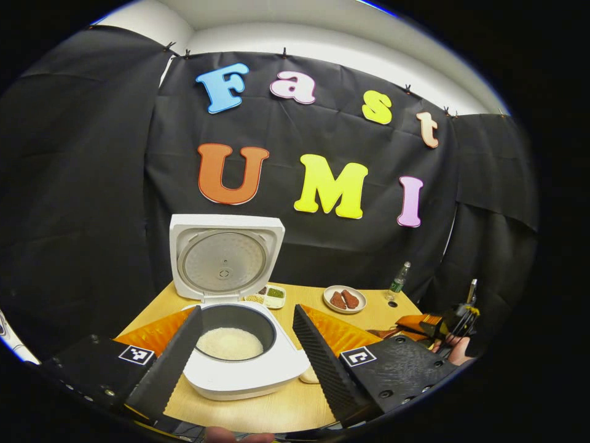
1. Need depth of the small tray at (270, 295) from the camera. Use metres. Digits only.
0.699
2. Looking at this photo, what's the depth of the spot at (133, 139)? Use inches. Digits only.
20.7
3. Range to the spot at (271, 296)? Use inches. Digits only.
27.2
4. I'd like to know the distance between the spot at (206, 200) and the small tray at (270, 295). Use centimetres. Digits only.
51.9
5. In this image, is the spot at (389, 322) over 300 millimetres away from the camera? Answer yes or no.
Yes.
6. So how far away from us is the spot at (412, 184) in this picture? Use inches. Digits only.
34.6
